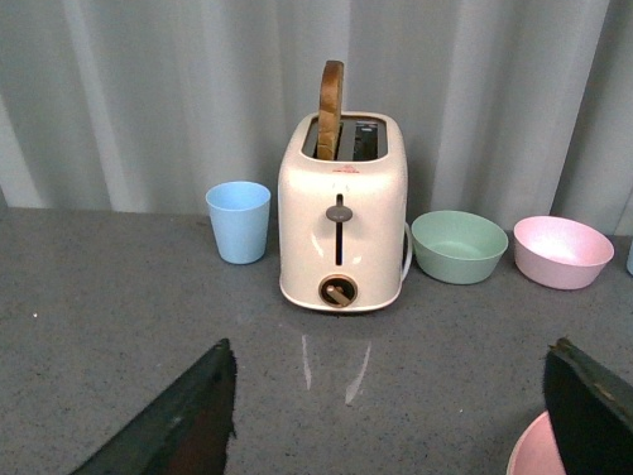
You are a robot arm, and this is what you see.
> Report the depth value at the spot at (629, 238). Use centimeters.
Looks like 71.2 cm.
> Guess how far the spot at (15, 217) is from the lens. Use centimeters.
Depth: 76.3 cm.
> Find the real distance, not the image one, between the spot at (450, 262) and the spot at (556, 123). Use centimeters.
approx 22.6 cm
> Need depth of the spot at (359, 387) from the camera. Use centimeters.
Depth: 46.5 cm.
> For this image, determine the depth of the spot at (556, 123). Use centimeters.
It's about 61.9 cm away.
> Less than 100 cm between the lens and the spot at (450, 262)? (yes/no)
yes
